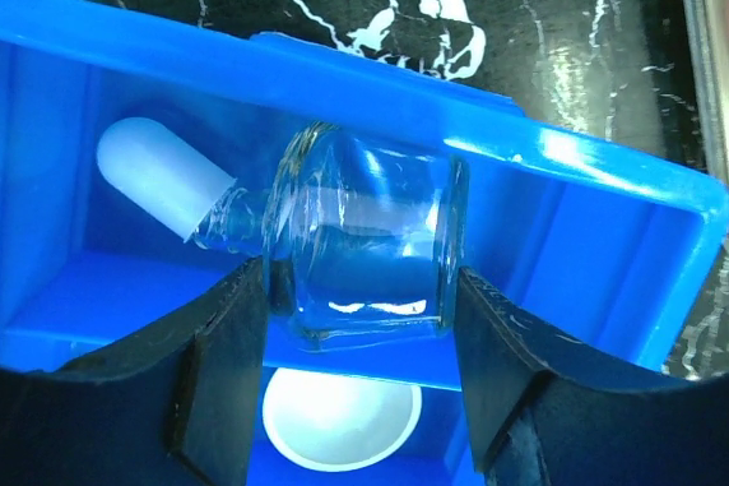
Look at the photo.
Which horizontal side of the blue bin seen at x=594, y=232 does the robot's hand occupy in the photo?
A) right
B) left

B

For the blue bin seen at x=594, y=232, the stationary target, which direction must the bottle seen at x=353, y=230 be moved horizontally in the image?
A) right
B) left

A

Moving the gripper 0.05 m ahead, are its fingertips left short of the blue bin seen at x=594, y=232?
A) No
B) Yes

A

